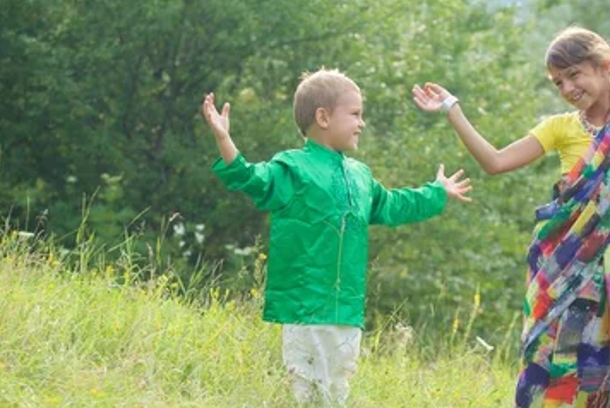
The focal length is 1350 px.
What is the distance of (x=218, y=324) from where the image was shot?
5601 mm

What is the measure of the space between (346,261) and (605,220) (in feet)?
3.19

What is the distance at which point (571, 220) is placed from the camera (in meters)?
4.97

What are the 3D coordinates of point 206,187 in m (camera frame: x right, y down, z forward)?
(-0.92, -0.15, 12.70)

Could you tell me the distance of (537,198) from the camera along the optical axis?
16.1 m

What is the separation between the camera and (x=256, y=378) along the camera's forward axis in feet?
16.2

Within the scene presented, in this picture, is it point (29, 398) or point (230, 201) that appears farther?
point (230, 201)

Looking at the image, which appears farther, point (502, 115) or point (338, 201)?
point (502, 115)

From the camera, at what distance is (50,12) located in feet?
41.3

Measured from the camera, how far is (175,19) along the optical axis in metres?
12.6

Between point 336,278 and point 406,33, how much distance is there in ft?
35.2

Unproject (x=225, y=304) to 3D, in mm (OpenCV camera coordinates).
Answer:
(-357, 450, 6066)

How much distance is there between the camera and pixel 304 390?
4.70 metres

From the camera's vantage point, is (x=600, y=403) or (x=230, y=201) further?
(x=230, y=201)

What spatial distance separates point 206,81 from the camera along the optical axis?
1319cm

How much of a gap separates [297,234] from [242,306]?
1.35 meters

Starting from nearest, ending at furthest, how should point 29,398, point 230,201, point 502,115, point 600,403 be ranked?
1. point 29,398
2. point 600,403
3. point 230,201
4. point 502,115

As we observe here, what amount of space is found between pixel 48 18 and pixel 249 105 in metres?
2.10

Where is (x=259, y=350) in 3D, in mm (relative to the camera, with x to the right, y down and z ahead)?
(-182, 588, 5419)

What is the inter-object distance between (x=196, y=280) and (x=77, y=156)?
640cm

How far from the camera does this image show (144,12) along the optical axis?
1265 centimetres

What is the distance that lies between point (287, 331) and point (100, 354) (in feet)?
2.44

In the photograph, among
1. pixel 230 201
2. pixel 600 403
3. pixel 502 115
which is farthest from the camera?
pixel 502 115
